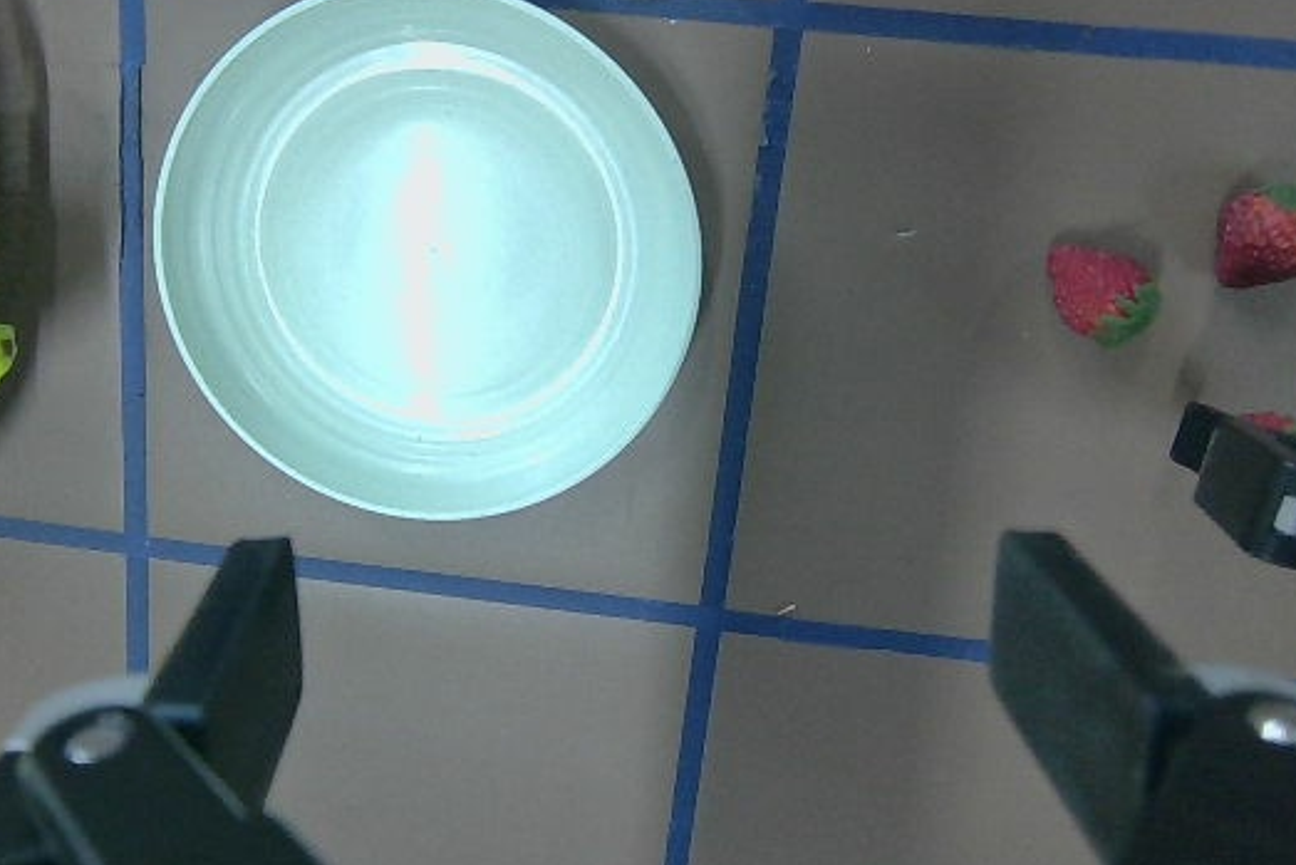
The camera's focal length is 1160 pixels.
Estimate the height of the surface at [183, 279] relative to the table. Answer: 0.022 m.
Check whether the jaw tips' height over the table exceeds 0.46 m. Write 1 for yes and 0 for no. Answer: 0.
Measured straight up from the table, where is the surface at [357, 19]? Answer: 0.020 m.
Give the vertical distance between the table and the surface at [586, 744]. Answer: 0.000 m.
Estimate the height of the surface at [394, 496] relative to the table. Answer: 0.021 m.
